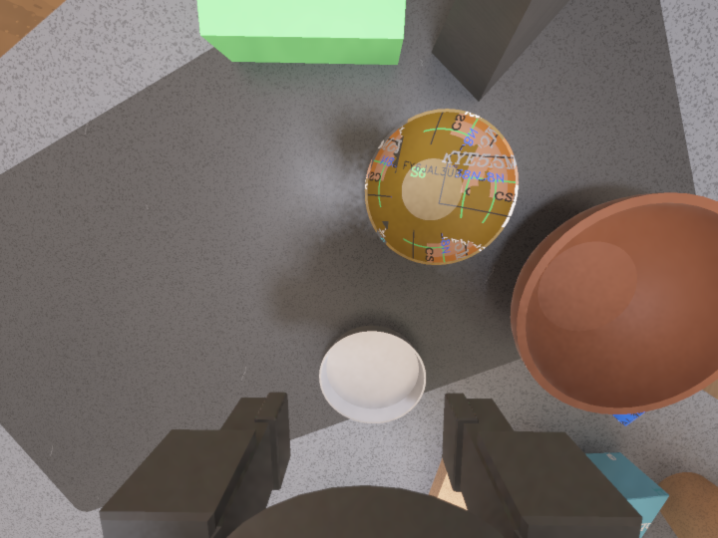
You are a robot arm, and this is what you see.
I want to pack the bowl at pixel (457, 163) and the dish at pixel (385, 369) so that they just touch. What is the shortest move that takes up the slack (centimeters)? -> 6
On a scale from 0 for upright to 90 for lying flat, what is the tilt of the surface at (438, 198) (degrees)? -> 90
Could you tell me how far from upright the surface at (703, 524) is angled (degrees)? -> 6
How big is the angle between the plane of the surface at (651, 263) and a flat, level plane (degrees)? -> 38
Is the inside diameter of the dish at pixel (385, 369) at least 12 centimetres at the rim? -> No
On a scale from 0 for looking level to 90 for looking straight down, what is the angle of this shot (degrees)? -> 74
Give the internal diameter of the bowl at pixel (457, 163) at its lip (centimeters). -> 8
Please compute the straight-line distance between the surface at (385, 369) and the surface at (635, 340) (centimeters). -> 16
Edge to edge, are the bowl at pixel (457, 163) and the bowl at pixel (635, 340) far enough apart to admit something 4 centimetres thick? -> No
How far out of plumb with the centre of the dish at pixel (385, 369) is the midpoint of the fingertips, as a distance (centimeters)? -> 5
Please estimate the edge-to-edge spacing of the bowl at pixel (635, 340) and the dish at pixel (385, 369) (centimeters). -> 6
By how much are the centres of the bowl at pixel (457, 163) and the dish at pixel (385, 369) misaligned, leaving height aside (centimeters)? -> 13
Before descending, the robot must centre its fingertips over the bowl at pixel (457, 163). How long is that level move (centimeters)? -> 9
